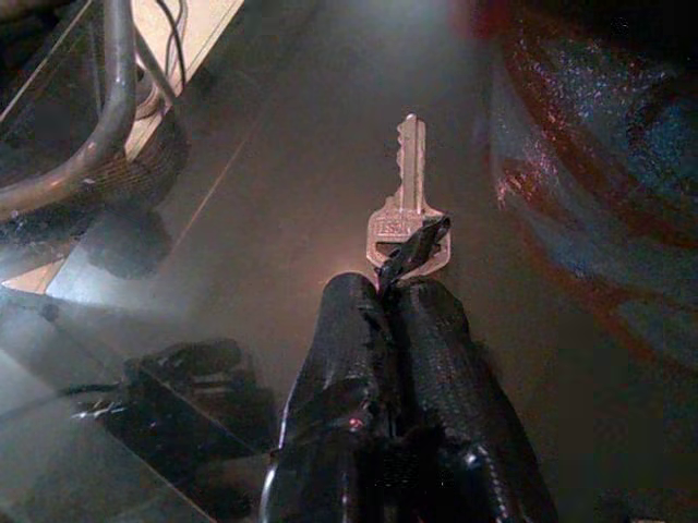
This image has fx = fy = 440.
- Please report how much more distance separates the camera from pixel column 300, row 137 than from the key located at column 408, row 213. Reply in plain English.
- Pixel column 300, row 137 is farther from the camera than the key located at column 408, row 213 by 5.6 centimetres.
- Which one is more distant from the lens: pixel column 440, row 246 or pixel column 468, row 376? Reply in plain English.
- Checking pixel column 440, row 246 against pixel column 468, row 376, the farther from the camera turns out to be pixel column 440, row 246.
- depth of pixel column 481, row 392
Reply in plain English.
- The distance between the camera and pixel column 481, row 392 comes out to 6.3 centimetres.
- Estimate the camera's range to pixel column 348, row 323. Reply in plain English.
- From the lens, pixel column 348, row 323 is about 7.3 centimetres away.
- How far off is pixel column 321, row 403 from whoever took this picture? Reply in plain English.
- The photo places pixel column 321, row 403 at a depth of 6.1 centimetres.
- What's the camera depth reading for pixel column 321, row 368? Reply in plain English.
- Pixel column 321, row 368 lies at roughly 6.6 centimetres from the camera.
